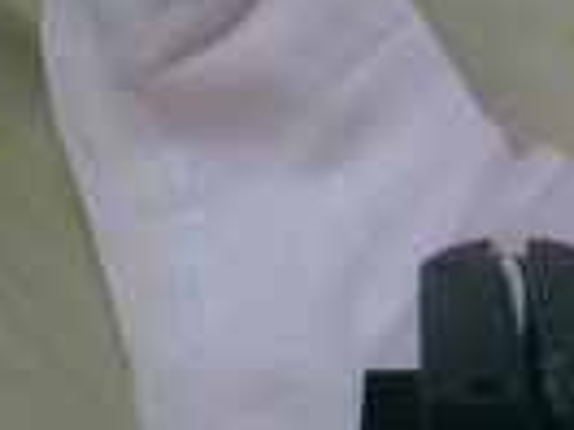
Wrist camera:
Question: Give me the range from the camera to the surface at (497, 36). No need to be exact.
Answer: Roughly 230 mm

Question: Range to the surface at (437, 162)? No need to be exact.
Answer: Roughly 185 mm

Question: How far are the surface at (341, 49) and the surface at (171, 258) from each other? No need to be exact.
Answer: Roughly 55 mm

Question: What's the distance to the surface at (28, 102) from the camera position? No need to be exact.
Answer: Roughly 266 mm

